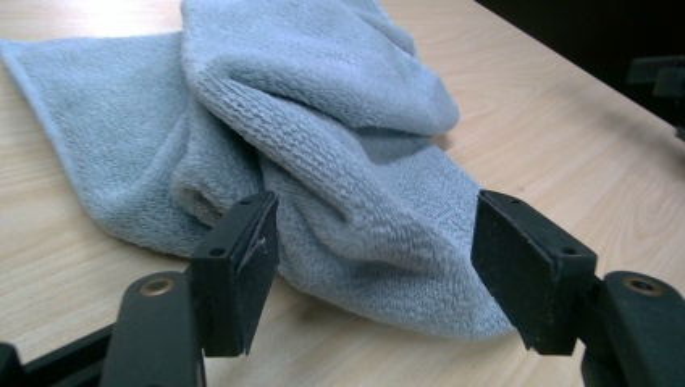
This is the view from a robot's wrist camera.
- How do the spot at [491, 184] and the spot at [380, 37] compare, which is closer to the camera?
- The spot at [380, 37]
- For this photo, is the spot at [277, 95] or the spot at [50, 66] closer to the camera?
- The spot at [277, 95]
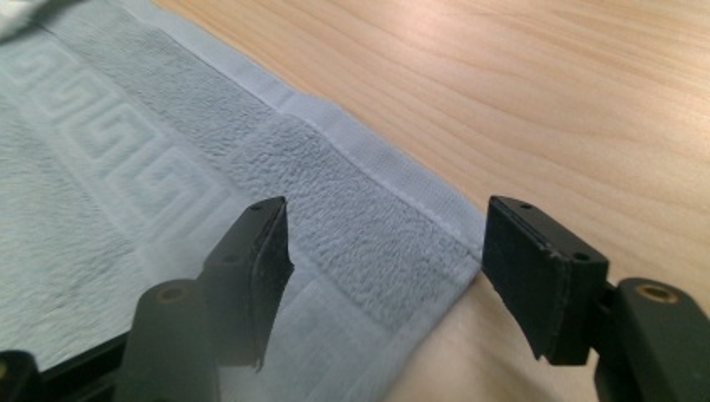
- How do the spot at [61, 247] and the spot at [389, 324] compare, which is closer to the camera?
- The spot at [389, 324]
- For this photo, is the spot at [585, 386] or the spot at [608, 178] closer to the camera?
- The spot at [585, 386]
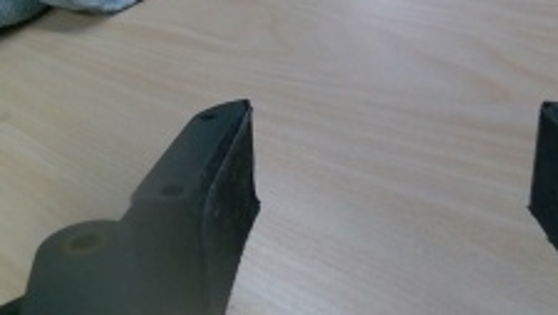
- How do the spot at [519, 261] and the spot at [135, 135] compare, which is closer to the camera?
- The spot at [519, 261]
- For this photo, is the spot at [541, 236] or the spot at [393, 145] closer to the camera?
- The spot at [541, 236]
